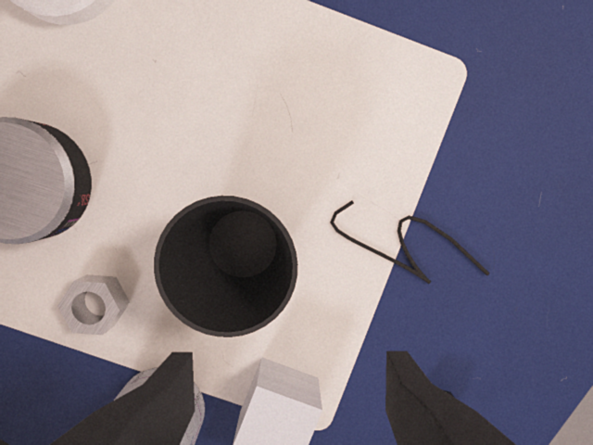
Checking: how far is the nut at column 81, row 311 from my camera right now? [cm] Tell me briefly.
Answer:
The depth of the nut at column 81, row 311 is 32.2 cm.
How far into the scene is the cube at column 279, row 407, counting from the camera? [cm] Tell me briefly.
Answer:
The cube at column 279, row 407 lies at roughly 29.2 cm from the camera.
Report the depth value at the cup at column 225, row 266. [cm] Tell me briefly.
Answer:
The cup at column 225, row 266 appears at a camera distance of 32.5 cm.
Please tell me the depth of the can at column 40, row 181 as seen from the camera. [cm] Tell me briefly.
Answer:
The can at column 40, row 181 sits 28.7 cm from the camera.
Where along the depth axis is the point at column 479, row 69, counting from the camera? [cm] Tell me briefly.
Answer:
The point at column 479, row 69 sits 31.7 cm from the camera.
